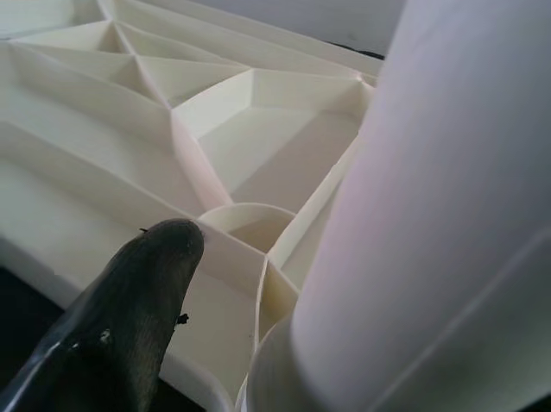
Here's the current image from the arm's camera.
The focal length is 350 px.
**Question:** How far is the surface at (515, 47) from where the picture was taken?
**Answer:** Depth: 3.5 in.

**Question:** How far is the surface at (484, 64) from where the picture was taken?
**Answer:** Depth: 3.1 in.

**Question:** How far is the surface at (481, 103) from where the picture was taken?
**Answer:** Depth: 2.9 in.

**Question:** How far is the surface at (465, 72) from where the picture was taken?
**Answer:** Depth: 3.1 in.

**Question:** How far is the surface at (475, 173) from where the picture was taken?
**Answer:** Depth: 2.4 in.

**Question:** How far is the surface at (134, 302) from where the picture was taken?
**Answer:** Depth: 2.5 in.

